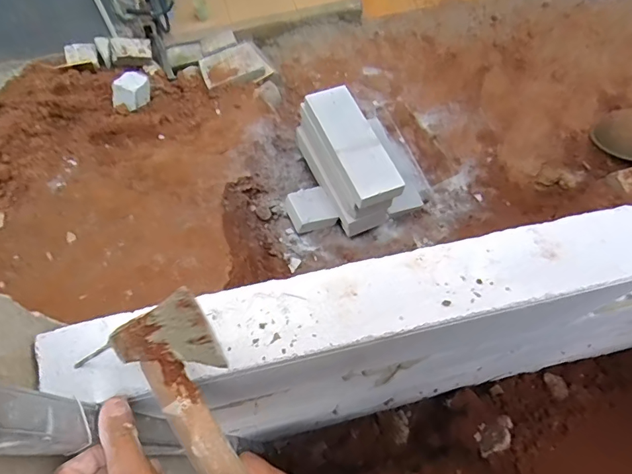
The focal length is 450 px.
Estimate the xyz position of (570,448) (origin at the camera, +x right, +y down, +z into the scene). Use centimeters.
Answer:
(77.7, 64.4, 136.1)

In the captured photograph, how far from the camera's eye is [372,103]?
8.219 ft

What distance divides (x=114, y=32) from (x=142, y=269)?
1.57 meters

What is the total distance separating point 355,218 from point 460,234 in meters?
0.61

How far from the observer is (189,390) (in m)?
0.33

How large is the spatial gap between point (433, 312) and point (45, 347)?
1.134ft

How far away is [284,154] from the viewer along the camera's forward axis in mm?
2224

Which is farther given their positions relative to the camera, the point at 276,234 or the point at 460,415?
the point at 276,234

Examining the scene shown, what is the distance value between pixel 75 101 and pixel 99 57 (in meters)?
0.49

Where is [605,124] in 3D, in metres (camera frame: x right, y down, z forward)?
(1.523, -0.593, 2.345)

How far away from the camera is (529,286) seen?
0.42 metres

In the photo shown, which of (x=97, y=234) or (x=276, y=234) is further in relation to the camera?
(x=276, y=234)

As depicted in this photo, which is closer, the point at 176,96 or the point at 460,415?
the point at 460,415

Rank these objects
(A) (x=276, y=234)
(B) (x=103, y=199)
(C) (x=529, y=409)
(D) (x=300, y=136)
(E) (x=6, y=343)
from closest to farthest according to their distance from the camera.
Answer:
(E) (x=6, y=343) < (C) (x=529, y=409) < (B) (x=103, y=199) < (A) (x=276, y=234) < (D) (x=300, y=136)

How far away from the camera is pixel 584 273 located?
42.1cm

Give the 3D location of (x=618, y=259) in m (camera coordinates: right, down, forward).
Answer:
(0.288, 0.021, 0.425)

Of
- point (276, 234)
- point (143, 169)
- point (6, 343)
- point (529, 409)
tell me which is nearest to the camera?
point (6, 343)

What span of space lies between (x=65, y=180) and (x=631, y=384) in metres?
2.26

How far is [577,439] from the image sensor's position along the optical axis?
1.40 meters

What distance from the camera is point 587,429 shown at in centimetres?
143.2

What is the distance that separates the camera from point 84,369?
38.1cm

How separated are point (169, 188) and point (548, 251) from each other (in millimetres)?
1520

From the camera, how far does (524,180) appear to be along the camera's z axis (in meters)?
2.39
